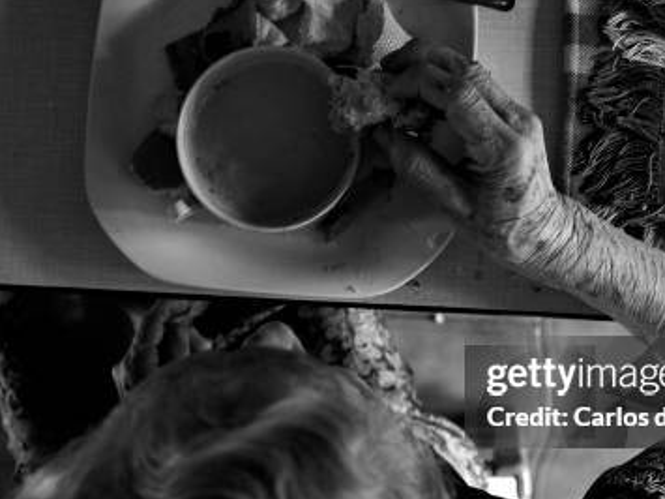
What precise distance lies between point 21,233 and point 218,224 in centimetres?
16

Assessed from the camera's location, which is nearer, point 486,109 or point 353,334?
point 486,109

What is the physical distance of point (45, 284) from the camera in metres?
0.75

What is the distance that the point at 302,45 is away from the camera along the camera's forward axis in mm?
685

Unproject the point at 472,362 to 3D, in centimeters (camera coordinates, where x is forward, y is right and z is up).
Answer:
(130, 19, -16)

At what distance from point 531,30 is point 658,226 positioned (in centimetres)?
18

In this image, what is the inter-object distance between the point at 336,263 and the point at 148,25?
0.74ft

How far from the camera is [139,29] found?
0.71m

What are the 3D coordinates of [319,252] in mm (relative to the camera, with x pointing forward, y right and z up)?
(712, -10, -2)

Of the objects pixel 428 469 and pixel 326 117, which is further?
pixel 326 117

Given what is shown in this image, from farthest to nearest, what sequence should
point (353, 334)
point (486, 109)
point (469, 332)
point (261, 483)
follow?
point (469, 332) → point (353, 334) → point (486, 109) → point (261, 483)

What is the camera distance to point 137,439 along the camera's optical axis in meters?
0.48

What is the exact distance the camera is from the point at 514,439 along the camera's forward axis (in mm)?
1203

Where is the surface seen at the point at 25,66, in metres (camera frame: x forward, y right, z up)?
(0.74, -0.24, 0.14)

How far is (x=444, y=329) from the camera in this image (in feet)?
4.19

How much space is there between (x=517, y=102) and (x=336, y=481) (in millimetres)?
354

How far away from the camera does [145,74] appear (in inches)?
28.3

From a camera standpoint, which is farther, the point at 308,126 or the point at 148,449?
the point at 308,126

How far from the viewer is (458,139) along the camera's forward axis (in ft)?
2.19

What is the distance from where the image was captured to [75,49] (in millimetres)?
740

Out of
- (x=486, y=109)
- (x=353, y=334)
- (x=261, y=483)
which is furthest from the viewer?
(x=353, y=334)

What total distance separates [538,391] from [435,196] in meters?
0.67

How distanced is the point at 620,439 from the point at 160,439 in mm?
905
